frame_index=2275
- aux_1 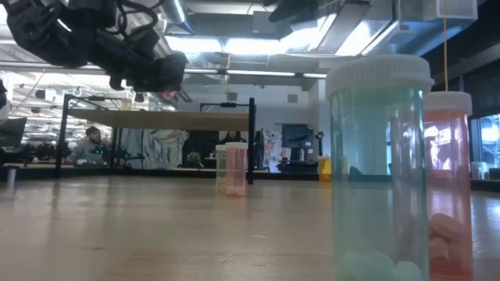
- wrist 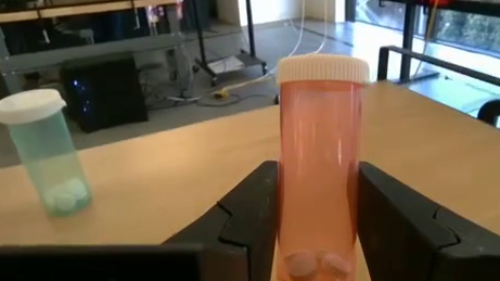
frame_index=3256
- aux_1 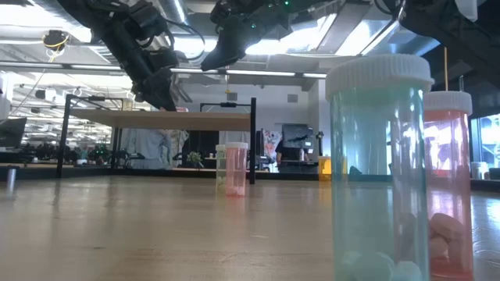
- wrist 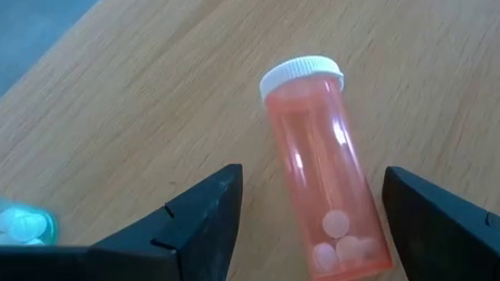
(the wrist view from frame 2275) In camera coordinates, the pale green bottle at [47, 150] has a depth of 167 millimetres.
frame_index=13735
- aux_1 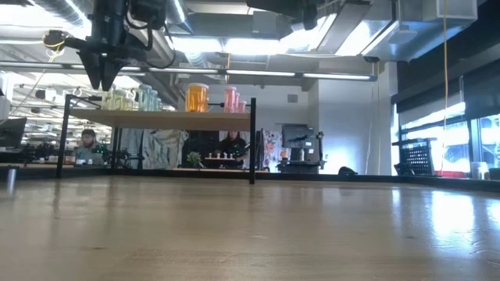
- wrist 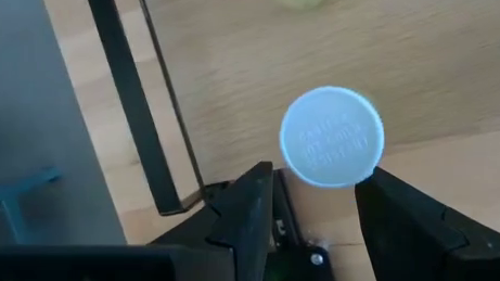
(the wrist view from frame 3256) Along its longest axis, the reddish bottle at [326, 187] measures 68 millimetres.
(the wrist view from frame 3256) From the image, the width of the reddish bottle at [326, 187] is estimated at 23 millimetres.
